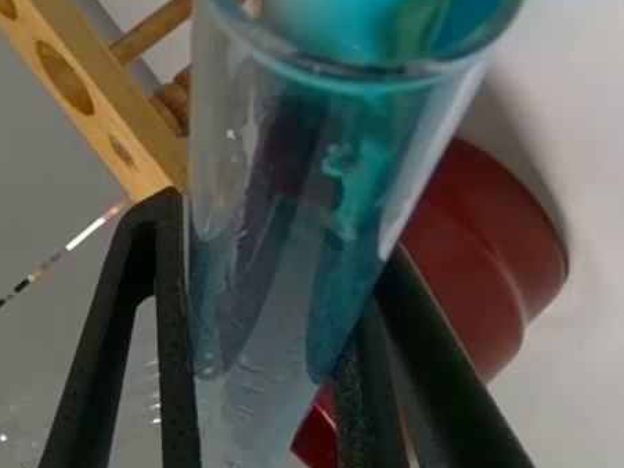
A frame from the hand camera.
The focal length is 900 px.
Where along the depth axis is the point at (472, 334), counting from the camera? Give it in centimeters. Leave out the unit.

25.6

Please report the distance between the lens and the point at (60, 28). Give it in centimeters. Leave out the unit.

20.3

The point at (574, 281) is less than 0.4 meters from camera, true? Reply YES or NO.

YES

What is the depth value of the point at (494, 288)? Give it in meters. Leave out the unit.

0.258

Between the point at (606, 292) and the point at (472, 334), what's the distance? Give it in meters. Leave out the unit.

0.046

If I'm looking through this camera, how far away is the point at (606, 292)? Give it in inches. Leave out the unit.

10.8

